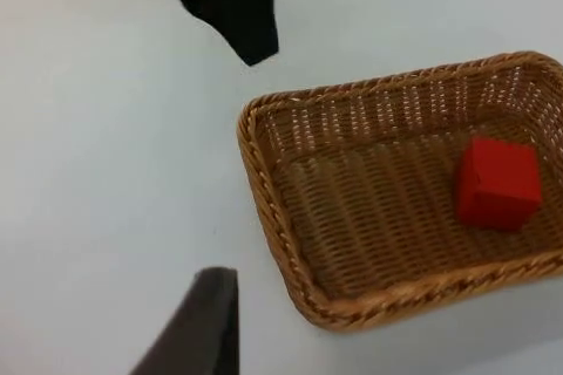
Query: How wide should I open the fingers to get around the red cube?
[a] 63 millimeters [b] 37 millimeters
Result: [a]
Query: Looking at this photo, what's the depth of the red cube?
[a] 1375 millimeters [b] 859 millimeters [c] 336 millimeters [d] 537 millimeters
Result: [d]
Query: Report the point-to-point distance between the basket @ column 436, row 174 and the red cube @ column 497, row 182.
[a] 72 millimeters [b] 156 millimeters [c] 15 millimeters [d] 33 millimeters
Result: [a]
